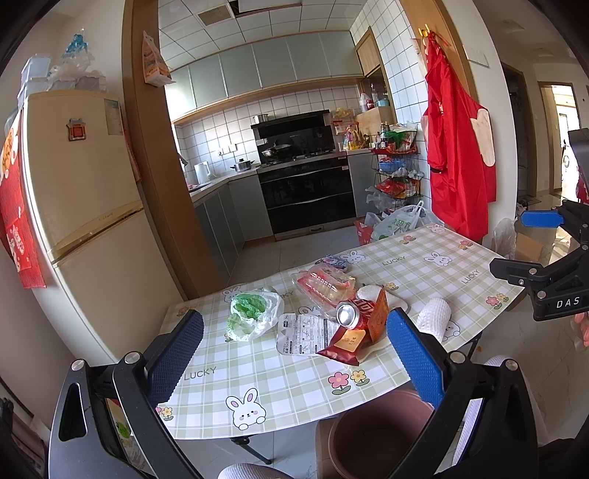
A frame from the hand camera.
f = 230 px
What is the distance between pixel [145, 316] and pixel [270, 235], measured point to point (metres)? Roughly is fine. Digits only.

1.8

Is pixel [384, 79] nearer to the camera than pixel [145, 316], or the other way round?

pixel [145, 316]

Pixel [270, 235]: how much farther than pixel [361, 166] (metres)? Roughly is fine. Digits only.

0.3

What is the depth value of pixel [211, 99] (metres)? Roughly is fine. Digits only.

2.0

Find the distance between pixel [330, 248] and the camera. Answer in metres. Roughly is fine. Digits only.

2.0

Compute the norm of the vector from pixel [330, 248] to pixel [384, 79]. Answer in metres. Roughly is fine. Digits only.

1.7

